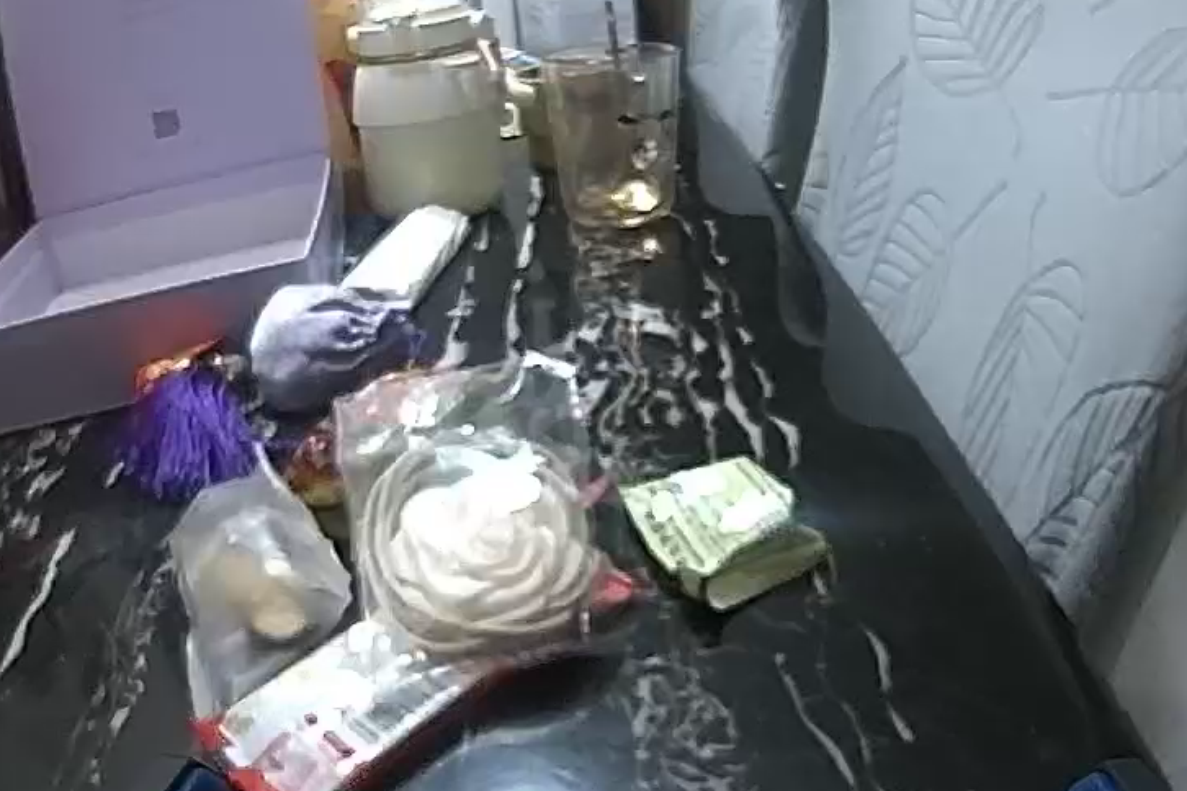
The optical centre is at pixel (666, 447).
What translation vector, in millimetres, points from the camera to the purple tassel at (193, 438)? Axes: x right, y down, z forward. (-194, -12, 400)
Camera-frame coordinates of the green packet (x right, y down, z forward), in millimetres? (24, 20, 333)
